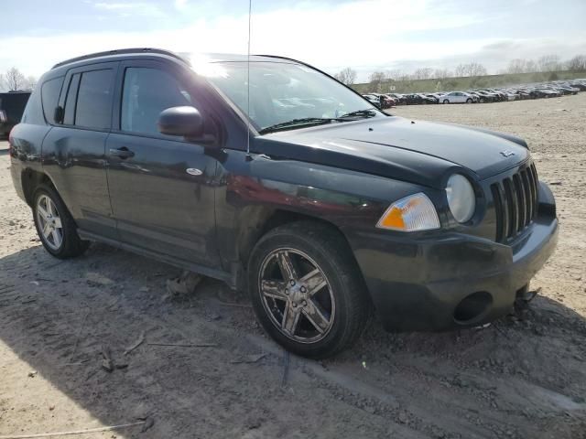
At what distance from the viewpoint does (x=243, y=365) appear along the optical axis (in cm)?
305

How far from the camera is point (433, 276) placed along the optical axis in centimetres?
245

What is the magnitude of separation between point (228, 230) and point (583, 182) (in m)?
6.14

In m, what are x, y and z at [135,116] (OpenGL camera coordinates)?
(-1.22, 0.79, -3.79)

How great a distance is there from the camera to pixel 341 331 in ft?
9.15

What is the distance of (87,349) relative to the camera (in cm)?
330

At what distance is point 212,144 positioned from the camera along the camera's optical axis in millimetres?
3184

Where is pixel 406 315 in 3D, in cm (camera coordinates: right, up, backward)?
(60, -51, -261)

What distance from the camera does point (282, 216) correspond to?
3035 millimetres

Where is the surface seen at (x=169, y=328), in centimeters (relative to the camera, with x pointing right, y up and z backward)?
(-89, -79, -356)

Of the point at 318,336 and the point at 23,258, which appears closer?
the point at 318,336

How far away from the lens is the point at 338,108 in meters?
3.88

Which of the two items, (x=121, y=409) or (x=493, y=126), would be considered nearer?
(x=121, y=409)

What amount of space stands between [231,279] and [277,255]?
0.49m

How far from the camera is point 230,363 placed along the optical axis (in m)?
3.07

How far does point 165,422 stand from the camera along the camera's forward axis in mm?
2561

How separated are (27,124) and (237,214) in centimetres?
323

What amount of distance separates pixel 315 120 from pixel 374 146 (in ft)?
2.60

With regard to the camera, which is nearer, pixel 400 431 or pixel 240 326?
pixel 400 431

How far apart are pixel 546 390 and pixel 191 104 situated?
2757 mm

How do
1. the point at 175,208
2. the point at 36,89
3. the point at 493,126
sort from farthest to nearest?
the point at 493,126 > the point at 36,89 > the point at 175,208

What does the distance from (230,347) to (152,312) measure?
89 cm

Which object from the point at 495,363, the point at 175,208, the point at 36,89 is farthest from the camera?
the point at 36,89
